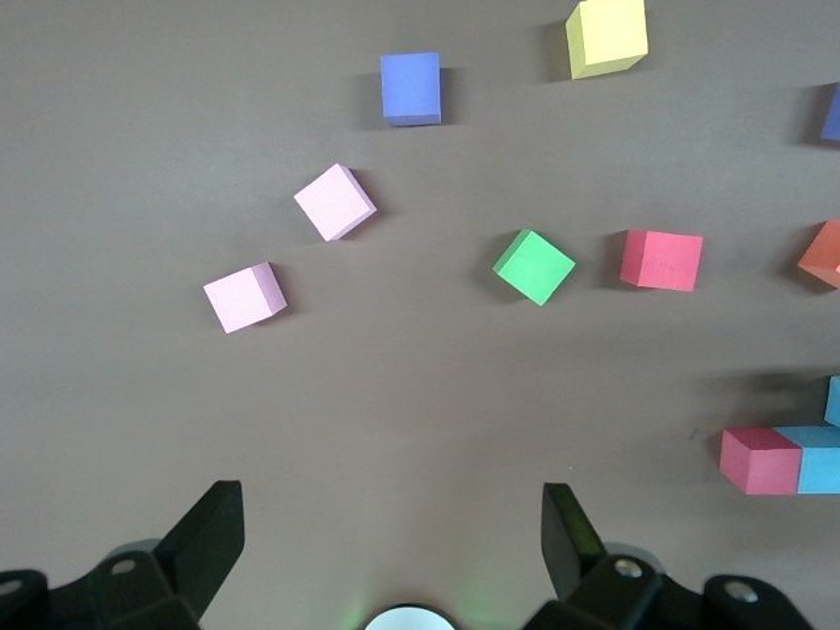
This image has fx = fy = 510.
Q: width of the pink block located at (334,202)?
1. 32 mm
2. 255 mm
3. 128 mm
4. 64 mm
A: 4
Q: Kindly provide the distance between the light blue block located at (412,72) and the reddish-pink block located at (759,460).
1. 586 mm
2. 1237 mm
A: 1
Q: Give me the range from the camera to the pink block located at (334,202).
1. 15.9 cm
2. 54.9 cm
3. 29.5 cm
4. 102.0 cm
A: 2
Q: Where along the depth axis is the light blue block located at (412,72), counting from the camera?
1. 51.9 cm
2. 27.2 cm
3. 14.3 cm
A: 1
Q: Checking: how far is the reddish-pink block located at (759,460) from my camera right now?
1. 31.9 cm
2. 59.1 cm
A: 2
